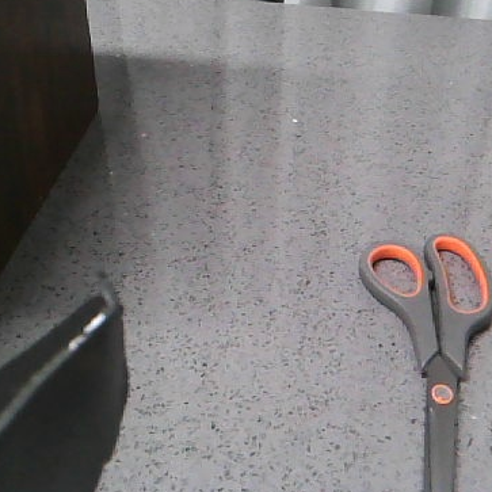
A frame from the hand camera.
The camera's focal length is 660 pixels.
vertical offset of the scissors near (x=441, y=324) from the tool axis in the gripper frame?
14.0 cm down
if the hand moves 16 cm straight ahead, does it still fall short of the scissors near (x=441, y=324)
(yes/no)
Yes
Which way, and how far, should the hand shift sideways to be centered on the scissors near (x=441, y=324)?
6.7 cm right
